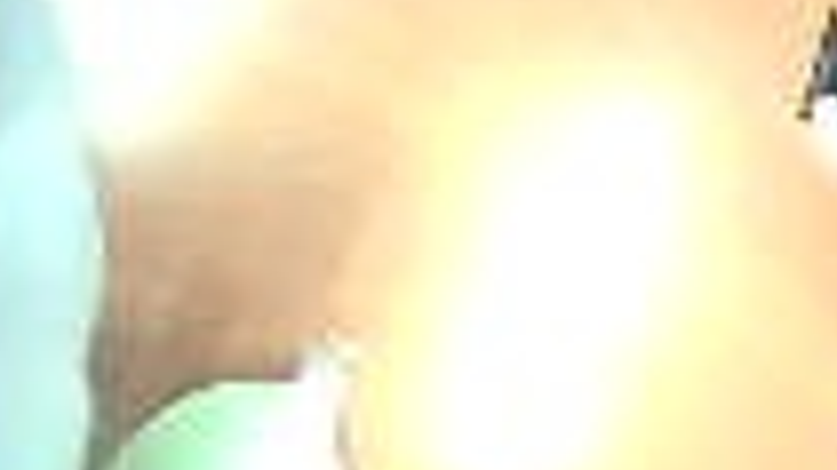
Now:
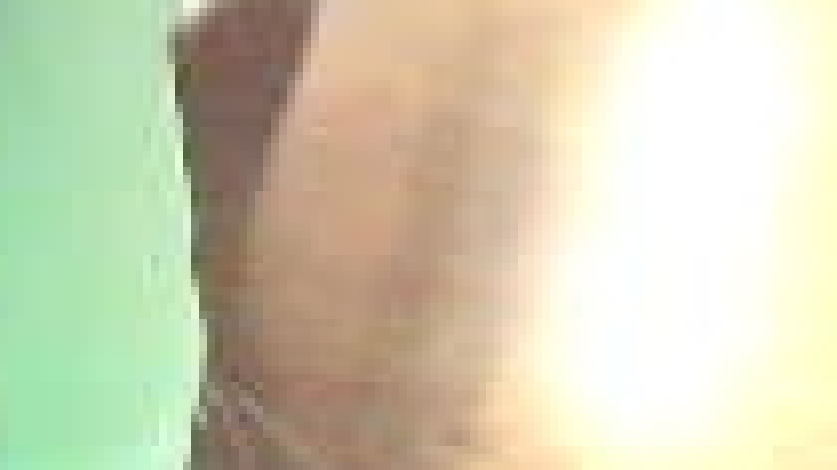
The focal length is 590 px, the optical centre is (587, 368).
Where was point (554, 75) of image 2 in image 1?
[444, 437]
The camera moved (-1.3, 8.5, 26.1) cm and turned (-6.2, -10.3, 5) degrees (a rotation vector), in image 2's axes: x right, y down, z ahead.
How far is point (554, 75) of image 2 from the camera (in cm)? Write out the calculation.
In image 1: (444, 437)
Lens distortion: too large to triangulate
Depth ≈ 14.5 cm
